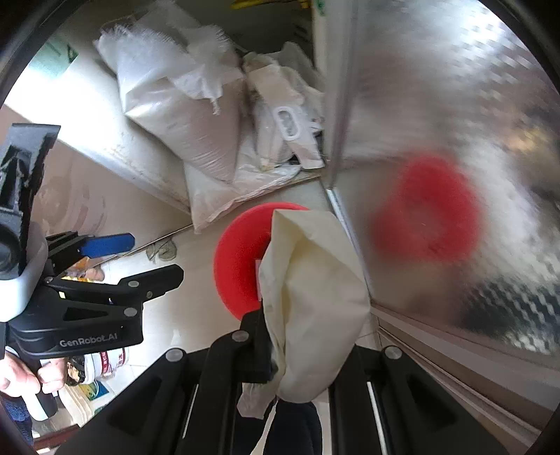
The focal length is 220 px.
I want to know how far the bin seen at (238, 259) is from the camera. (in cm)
Around 42.2 cm
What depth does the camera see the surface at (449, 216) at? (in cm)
Around 12.6 cm
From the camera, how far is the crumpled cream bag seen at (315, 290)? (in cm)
Around 7.3 cm
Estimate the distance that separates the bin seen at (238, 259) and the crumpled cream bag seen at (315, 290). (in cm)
Around 36.5 cm
